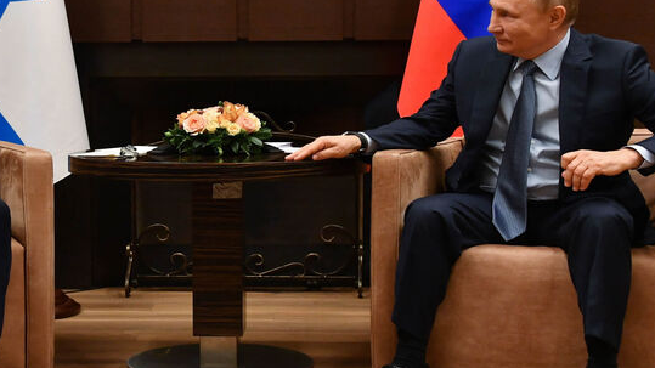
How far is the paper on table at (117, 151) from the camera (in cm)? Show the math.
Endpoints: (73, 153), (155, 149)
True span ≈ 24.0 cm
Span in pixels = √((155 − 73)² + (153 − 149)²) = 82 px
Focal length ≈ 1050 px
Depth = focal length × true span ÷ span in pixels = 1050 × 24.0 ÷ 82 = 307.3 cm
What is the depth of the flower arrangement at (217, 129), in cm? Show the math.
Endpoints: (164, 133), (271, 133)
True span ≈ 29.6 cm
Span in pixels = 271 − 164 = 107 px
Depth = focal length × true span ÷ span in pixels = 1050 × 29.6 ÷ 107 = 290.5 cm
